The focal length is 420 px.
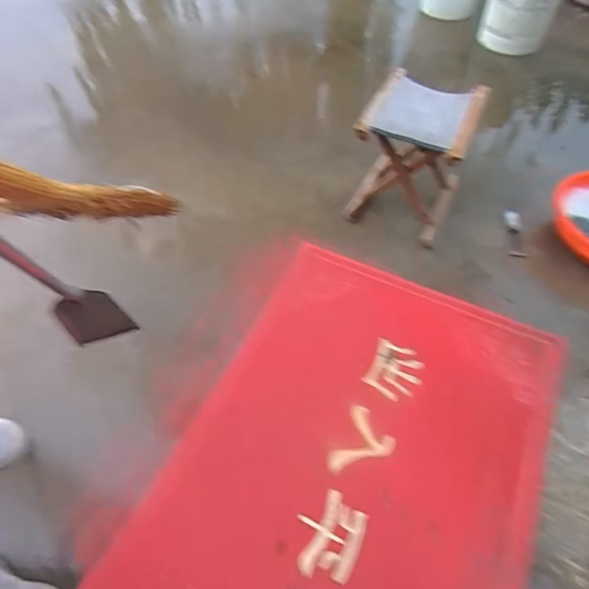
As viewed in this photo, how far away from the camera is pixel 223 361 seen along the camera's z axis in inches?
42.13

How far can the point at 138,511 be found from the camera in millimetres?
855

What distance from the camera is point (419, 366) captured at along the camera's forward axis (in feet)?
3.366

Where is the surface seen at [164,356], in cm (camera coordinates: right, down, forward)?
(-32.9, 15.6, 107.3)

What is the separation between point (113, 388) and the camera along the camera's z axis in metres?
1.018

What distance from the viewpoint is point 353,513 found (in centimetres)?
85.2

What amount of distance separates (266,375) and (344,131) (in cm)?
90.5

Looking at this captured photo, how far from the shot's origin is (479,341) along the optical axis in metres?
1.054

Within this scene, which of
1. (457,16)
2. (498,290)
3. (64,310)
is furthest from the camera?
(457,16)

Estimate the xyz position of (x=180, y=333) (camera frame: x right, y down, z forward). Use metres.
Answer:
(-0.297, 0.102, 1.108)

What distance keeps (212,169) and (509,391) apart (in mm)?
1156

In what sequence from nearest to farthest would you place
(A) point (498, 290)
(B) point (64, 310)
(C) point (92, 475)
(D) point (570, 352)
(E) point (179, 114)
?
(B) point (64, 310) < (C) point (92, 475) < (D) point (570, 352) < (A) point (498, 290) < (E) point (179, 114)

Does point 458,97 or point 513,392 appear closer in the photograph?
point 513,392

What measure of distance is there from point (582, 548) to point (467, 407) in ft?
1.033

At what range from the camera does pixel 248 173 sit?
150.0 cm

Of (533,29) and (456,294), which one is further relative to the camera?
(533,29)

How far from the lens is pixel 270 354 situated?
1.075 metres

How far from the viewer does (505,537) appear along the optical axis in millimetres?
817

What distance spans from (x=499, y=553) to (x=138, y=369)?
866mm

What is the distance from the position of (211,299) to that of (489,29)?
1735 millimetres

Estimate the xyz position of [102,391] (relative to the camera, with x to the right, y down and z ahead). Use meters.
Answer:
(-0.457, 0.232, 1.013)

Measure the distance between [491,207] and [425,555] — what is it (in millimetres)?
975

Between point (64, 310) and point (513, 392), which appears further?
point (513, 392)
